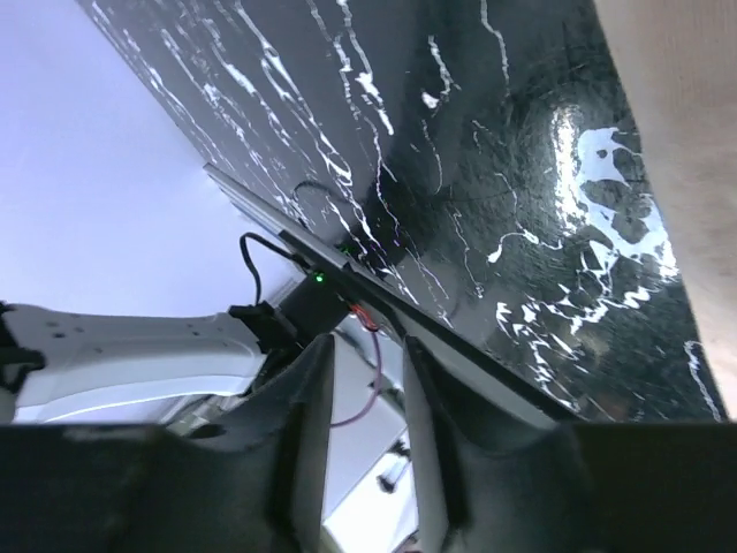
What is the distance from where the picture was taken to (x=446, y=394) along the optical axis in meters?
0.091

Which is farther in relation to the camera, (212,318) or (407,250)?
(212,318)

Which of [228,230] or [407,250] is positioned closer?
[407,250]

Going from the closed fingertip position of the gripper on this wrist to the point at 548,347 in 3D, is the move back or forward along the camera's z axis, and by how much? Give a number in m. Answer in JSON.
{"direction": "forward", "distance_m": 0.071}

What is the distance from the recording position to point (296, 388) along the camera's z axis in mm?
95

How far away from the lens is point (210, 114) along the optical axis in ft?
1.237

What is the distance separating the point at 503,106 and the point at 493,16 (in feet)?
0.080

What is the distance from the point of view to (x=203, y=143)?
0.502 m

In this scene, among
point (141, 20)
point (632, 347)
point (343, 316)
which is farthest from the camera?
point (343, 316)

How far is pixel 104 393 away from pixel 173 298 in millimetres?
470

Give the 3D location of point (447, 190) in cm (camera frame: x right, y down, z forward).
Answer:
(2.9, -3.6, 17.7)

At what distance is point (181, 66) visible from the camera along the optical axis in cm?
32.8

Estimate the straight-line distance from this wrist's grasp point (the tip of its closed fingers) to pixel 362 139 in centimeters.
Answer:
9.6

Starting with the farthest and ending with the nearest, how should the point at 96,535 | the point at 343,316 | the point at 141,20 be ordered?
the point at 343,316, the point at 141,20, the point at 96,535

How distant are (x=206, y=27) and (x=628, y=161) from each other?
0.730 ft

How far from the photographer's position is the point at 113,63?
523 millimetres

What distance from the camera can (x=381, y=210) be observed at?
24.8 cm

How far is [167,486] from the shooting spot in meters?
0.035

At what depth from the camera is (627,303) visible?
14.5cm

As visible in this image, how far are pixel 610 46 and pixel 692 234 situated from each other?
0.049 m

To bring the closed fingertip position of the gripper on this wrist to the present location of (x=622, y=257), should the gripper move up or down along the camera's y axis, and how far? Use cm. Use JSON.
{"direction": "up", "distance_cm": 2.6}

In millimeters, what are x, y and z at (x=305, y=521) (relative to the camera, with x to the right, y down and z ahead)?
(-12, 43, 80)

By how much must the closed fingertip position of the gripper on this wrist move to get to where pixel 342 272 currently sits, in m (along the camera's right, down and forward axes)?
(-0.028, -0.028, 0.287)

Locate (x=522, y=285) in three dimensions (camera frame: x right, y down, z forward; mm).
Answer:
(63, 2, 190)

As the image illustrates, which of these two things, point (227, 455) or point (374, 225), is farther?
point (374, 225)

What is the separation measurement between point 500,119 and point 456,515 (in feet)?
0.337

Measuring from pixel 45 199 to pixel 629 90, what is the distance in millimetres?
646
